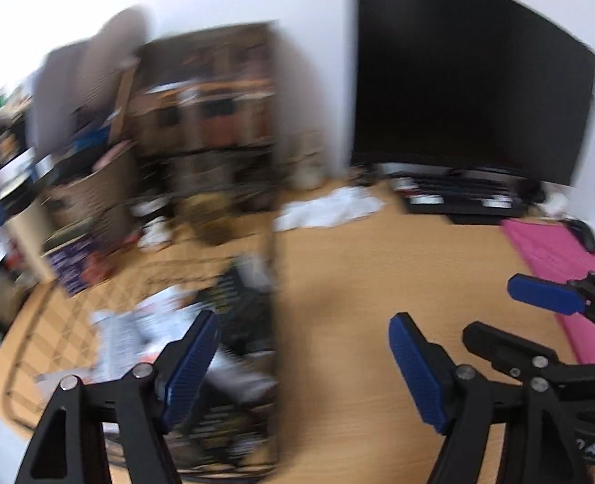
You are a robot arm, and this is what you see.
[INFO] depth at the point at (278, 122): 20.5 in
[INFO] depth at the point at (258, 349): 8.4 in
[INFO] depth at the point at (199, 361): 3.4 in
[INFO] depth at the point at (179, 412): 2.6 in
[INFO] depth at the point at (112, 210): 14.3 in
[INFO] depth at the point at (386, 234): 16.6 in
